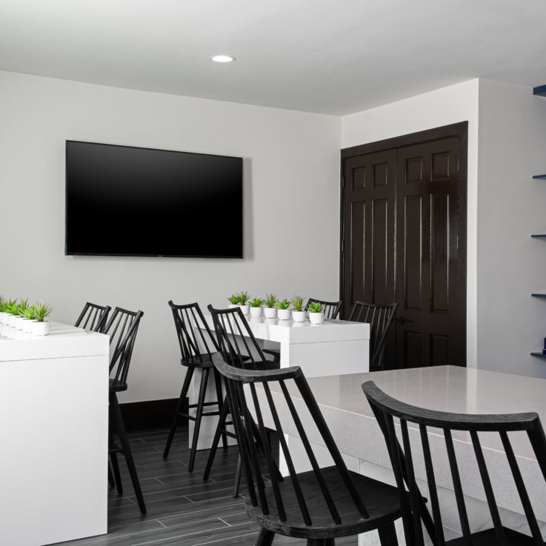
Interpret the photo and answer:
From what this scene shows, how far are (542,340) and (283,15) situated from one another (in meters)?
3.09

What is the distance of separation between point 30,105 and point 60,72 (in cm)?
32

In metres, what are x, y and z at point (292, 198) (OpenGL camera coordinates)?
(0.17, 0.65, -5.87)

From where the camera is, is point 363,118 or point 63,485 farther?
point 363,118

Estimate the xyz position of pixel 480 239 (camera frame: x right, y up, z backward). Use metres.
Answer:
(1.46, 0.23, -4.75)

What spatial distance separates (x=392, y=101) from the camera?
5.48 metres

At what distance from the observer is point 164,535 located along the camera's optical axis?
304cm

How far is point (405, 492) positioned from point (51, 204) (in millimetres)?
4076

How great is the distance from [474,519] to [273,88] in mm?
3934

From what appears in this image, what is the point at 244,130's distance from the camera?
563 centimetres

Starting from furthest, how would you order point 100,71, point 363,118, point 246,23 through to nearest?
1. point 363,118
2. point 100,71
3. point 246,23

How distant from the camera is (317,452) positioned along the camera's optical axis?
3463 mm

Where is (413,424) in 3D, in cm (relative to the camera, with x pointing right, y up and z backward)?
(30, -32, -145)

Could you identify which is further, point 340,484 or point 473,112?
point 473,112

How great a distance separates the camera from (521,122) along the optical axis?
4.91 m

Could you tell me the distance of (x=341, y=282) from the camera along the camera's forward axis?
6.11 meters

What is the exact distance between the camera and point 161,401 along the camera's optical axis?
527 centimetres

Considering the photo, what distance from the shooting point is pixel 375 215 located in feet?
18.8

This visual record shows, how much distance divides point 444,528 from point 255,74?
11.8ft

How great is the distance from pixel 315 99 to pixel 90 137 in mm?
1806

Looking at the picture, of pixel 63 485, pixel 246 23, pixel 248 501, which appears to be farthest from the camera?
pixel 246 23

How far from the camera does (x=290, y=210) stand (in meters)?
5.86

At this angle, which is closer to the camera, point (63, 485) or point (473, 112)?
point (63, 485)
